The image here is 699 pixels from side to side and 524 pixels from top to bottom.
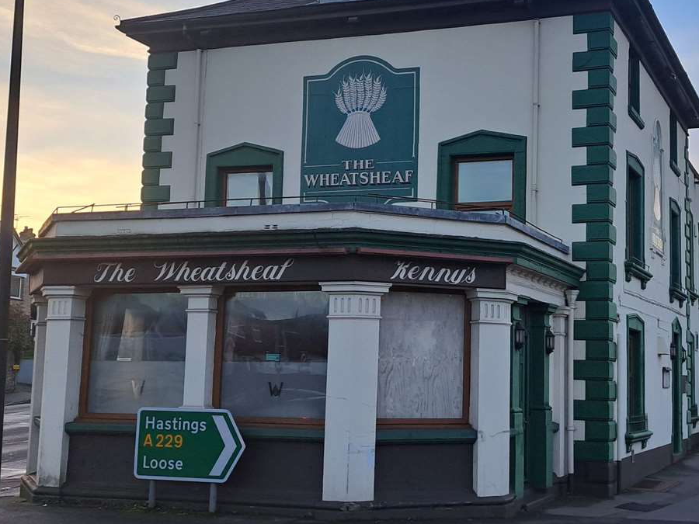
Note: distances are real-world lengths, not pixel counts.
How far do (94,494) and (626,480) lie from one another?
8277 millimetres

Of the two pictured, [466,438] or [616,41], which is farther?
[616,41]

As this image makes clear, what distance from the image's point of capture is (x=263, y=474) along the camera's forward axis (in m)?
13.0

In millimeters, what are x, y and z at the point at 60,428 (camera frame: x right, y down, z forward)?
(-3789, 2207, 13935)

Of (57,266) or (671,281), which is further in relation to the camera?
(671,281)

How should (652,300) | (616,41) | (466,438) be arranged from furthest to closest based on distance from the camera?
(652,300), (616,41), (466,438)

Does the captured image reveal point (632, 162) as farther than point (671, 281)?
No

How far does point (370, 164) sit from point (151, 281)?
15.6ft

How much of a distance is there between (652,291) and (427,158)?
5685mm

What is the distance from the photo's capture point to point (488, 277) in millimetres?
13012

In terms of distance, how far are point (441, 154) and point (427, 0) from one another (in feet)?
8.33

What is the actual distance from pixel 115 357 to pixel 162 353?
0.73 metres

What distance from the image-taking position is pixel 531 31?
1608 centimetres

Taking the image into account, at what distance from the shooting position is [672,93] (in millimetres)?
21158

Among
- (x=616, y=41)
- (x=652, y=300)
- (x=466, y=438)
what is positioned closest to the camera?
(x=466, y=438)

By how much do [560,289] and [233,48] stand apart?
7.40 metres

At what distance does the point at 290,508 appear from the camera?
41.2 feet

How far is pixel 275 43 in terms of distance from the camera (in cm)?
1776

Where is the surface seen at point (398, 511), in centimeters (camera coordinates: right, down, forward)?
(62, 306, 1241)

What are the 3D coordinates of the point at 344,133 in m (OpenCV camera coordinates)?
(-0.07, -2.18, 16.99)

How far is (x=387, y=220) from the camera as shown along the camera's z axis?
41.7 feet

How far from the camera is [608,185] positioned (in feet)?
50.1

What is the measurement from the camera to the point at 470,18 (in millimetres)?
16392
